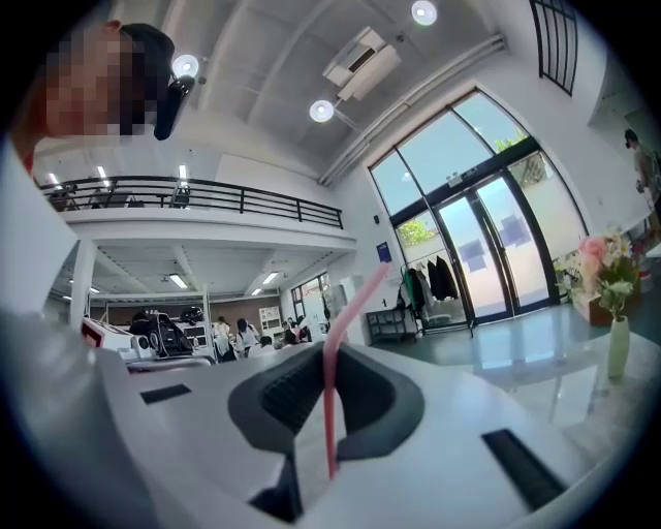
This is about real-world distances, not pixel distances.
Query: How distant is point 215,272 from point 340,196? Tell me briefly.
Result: Straight line: 4.22 m.
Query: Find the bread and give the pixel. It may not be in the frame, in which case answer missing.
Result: missing
